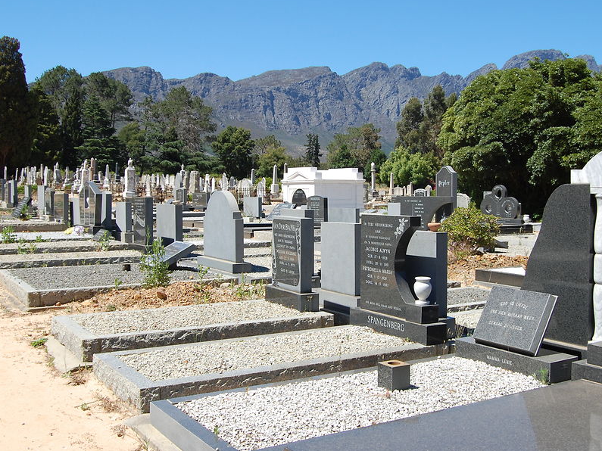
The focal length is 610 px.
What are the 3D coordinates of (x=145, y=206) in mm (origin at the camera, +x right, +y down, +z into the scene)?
(-3350, -403, 13297)

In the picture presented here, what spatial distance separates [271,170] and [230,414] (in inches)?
2723

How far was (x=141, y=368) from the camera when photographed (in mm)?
5500

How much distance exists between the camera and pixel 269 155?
252ft

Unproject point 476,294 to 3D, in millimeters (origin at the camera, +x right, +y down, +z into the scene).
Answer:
(2843, 1121, 9769)

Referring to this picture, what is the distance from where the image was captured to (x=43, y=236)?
53.7ft

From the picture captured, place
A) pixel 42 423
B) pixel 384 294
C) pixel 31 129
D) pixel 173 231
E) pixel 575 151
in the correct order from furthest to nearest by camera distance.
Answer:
1. pixel 31 129
2. pixel 575 151
3. pixel 173 231
4. pixel 384 294
5. pixel 42 423

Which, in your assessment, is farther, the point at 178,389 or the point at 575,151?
the point at 575,151

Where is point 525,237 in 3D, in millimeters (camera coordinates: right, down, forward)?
(7200, 402, 19311)

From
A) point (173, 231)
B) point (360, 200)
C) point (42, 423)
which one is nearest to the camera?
point (42, 423)

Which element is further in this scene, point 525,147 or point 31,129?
point 31,129

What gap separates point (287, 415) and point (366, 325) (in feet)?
9.80

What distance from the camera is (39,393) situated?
5.51 meters

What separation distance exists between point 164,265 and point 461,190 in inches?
1067

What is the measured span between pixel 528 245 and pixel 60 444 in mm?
14959

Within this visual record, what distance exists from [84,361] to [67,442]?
175cm

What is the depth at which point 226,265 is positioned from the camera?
36.6 ft

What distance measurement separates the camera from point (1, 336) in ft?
24.3

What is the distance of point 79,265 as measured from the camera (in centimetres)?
1235

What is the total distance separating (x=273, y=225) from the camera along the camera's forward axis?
864cm

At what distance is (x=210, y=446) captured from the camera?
12.5 feet

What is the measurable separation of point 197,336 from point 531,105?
80.7ft

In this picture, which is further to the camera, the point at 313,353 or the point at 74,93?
the point at 74,93
